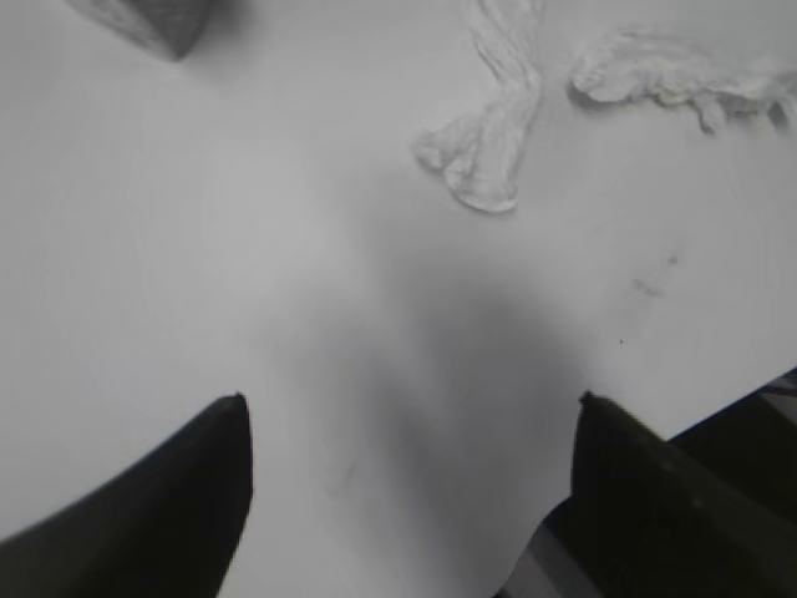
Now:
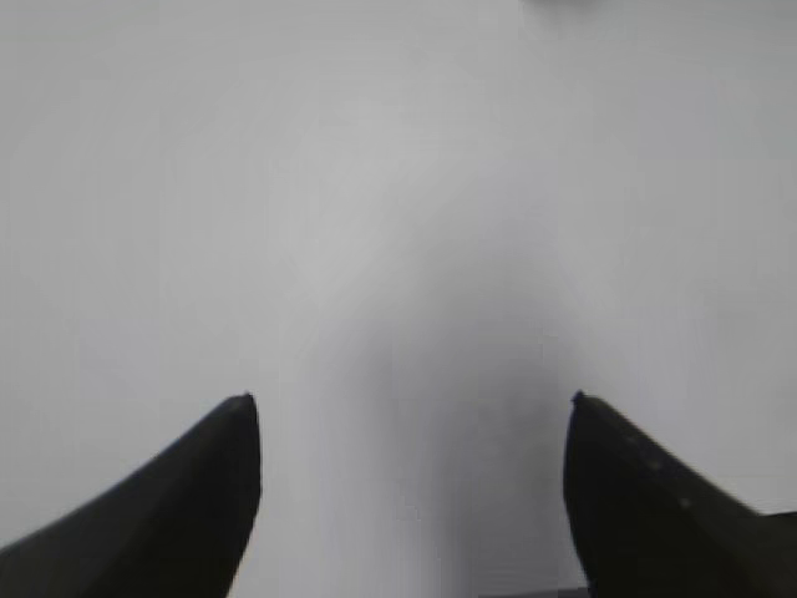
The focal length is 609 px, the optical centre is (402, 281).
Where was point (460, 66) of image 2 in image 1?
[110, 151]
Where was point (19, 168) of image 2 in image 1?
out of view
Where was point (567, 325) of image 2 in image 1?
[332, 371]
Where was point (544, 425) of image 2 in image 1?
[349, 478]
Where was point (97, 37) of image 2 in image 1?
out of view
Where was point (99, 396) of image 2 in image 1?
out of view
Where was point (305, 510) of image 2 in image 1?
out of view
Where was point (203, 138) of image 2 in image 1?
out of view
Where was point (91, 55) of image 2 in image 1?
out of view
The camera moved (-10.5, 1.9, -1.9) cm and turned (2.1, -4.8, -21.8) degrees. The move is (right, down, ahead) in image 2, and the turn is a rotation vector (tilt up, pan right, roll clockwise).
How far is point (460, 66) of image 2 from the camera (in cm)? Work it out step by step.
In image 1: (110, 151)
Lens distortion: small
With the camera's turn undone = (110, 151) rotated by (-2.1, 4.8, 21.8) degrees = (233, 92)
Disparity in x = 233 - 460 = -227 px
Pixels from centre = 233 - 402 = -169 px
Depth = (focal length · move right - pixels from centre · move ahead) / disparity = (609 · (-10.5) - (-169) · (-1.9)) / (-227) = (-6394.5 - 321.1) / (-227) = -6715.6 / (-227) = 29.6 cm
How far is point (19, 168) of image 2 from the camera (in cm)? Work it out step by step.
In image 1: out of view, so can't triangulate
Depth ≈ 30.9 cm
